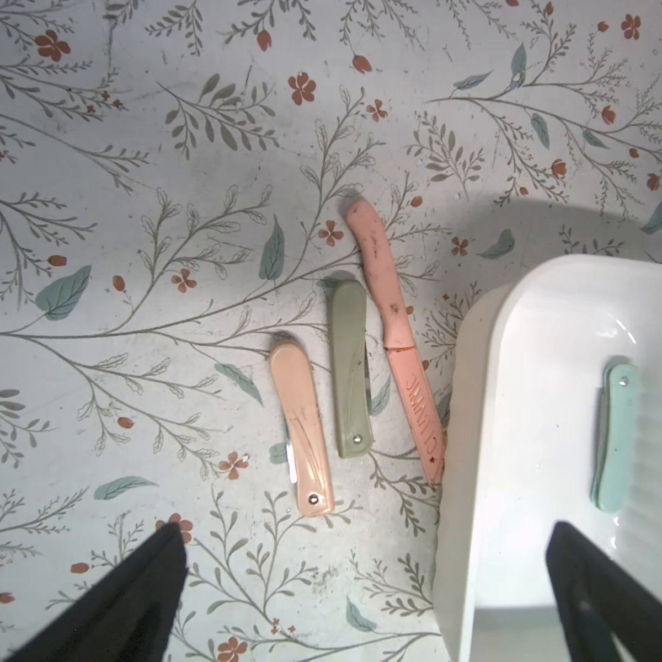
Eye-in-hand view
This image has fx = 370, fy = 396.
From the fingertips, how far forward (along the gripper axis) is the pink ceramic knife at <362, 219>?
a. 15.9 cm
b. 7.7 cm
a. 15.9 cm
Does pointing the jaws straight at the pink ceramic knife at <362, 219> require an upward or a downward shift in the gripper camera image?
a. down
b. up
b. up
